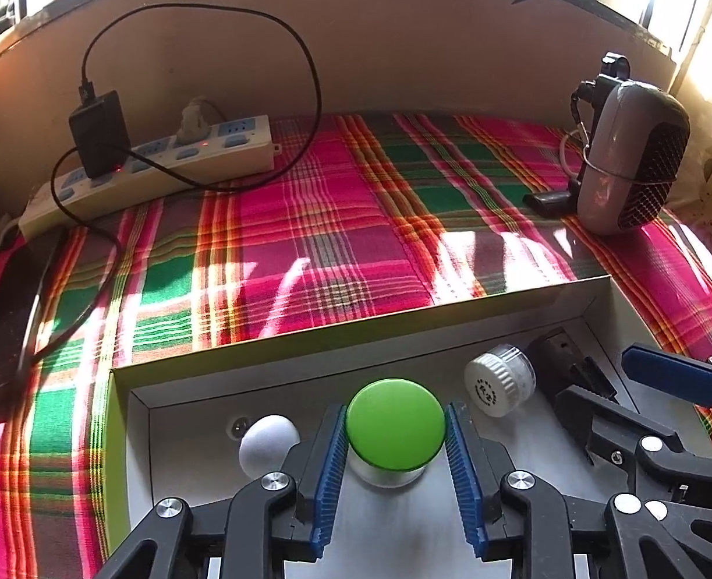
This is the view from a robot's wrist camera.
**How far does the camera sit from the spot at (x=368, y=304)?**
18.3cm

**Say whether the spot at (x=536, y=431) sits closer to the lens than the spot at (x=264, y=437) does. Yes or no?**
no

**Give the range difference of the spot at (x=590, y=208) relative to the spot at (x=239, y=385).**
8.6cm

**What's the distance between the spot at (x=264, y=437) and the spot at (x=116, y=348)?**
11.4cm

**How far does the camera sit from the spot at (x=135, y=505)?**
9.6cm

